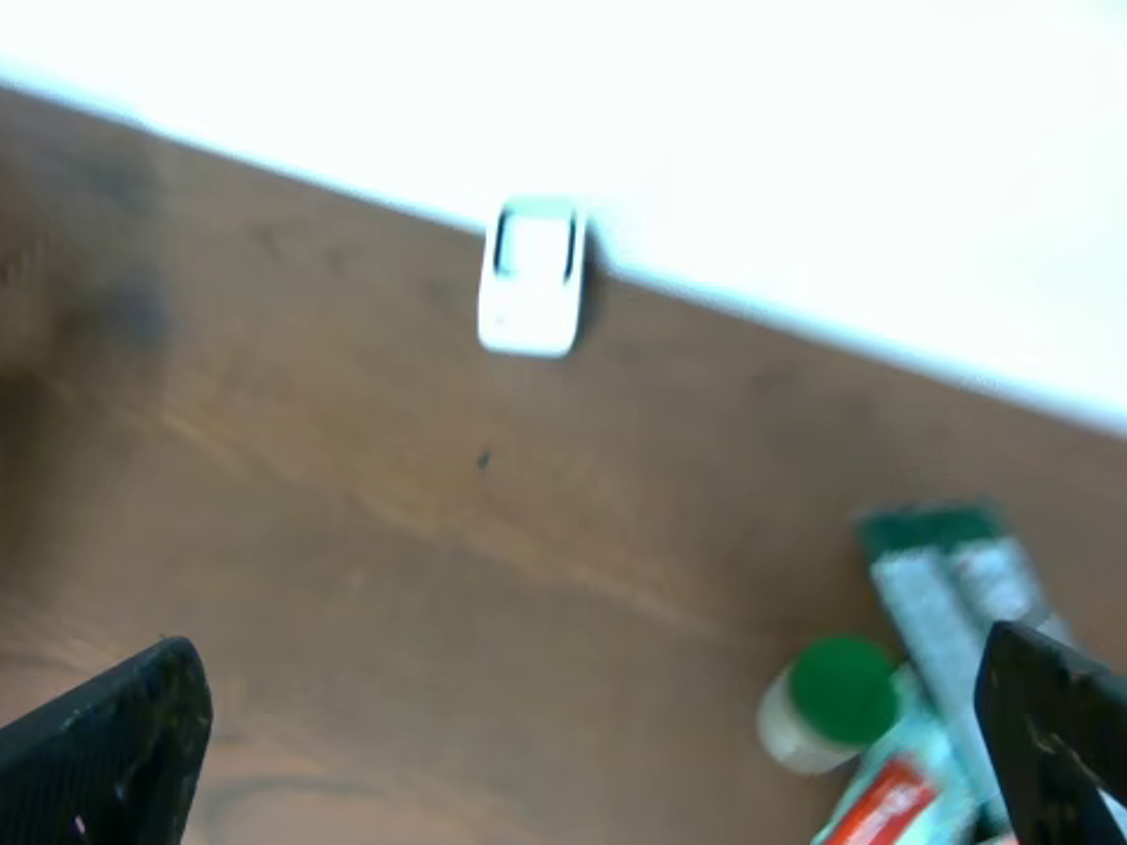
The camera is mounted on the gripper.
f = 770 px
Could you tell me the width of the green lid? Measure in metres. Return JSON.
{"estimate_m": 0.065}
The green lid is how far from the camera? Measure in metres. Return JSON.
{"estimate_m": 0.456}
